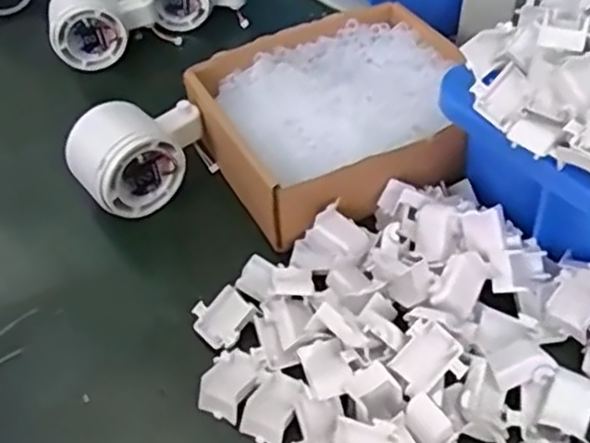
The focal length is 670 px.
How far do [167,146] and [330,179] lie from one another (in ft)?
0.333

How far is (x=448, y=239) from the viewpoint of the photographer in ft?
1.183

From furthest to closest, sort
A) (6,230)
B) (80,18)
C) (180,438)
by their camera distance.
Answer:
(80,18), (6,230), (180,438)

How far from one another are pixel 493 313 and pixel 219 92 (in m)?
0.219

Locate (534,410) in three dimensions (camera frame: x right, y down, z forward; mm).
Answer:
(107, 84, 317)

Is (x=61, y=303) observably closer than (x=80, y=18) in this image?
Yes

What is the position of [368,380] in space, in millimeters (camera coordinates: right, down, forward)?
(32, 70, 307)

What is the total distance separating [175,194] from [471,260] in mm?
184

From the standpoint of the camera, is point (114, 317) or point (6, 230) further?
point (6, 230)

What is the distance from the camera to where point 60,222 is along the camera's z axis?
40.8cm

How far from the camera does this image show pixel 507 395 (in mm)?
317

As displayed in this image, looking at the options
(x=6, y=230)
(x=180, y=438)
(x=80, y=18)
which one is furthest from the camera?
(x=80, y=18)

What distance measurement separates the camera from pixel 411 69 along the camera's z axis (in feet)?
1.456

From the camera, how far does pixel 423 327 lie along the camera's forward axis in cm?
31.2

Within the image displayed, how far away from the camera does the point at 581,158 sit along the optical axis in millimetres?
303

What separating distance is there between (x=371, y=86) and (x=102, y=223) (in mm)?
191

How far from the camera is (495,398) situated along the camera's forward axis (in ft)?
1.039

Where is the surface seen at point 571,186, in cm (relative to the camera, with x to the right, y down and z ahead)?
(12.8, -1.7, 31.9)

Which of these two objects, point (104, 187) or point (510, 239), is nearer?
point (510, 239)

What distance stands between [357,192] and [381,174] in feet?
0.057

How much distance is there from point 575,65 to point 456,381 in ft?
0.507

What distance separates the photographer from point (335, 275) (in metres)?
0.366

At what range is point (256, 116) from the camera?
428 mm
